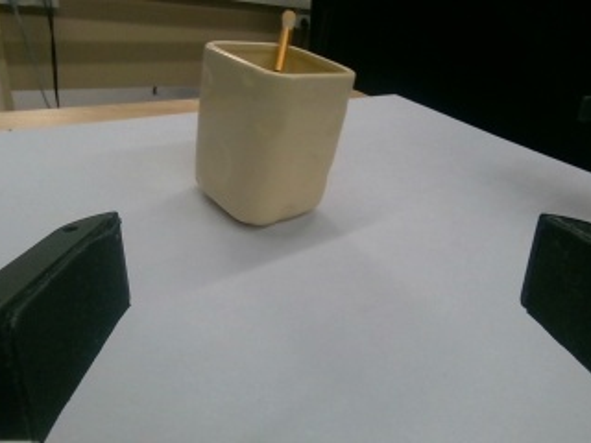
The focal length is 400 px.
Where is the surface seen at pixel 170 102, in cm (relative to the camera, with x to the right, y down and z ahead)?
(-17.1, -16.3, 54.1)

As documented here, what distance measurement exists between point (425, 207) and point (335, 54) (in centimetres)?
134.8

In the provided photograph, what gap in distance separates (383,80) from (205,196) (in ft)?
4.20

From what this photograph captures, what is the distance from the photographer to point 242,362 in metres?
0.20

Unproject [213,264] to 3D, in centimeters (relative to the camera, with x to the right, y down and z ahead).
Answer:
(-5.2, 2.7, 25.2)

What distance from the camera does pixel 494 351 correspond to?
236 mm

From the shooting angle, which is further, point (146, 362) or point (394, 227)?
point (394, 227)

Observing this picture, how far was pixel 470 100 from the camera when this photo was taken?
1233 millimetres

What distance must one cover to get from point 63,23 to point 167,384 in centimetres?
154.3

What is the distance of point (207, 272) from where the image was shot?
24.6 centimetres

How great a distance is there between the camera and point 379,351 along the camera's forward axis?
0.721 ft

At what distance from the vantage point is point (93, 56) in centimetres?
143.4

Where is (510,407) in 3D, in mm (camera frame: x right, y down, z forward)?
(109, 94, 205)

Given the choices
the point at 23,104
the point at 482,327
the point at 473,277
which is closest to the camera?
the point at 482,327

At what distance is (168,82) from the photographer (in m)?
1.68

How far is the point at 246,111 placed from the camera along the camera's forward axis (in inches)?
9.61

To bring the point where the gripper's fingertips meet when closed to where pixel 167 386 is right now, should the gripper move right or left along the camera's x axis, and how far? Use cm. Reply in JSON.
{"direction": "left", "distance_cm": 6.4}

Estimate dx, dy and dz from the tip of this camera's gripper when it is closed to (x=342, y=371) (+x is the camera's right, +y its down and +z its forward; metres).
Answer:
(0.017, 0.074, 0.091)

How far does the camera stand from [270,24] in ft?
6.04

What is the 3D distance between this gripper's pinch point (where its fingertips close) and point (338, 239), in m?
0.19

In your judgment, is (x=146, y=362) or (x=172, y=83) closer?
(x=146, y=362)

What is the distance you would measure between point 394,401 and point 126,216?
0.673 feet

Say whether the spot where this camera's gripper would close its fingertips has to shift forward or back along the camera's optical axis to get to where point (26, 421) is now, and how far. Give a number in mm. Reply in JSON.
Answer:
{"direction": "back", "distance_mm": 53}

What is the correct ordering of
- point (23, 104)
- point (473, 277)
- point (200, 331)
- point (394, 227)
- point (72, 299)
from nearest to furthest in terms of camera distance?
point (72, 299), point (200, 331), point (473, 277), point (394, 227), point (23, 104)

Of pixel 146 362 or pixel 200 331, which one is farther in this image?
pixel 200 331

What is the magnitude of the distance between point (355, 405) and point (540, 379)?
0.370ft

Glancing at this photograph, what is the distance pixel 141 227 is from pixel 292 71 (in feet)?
0.54
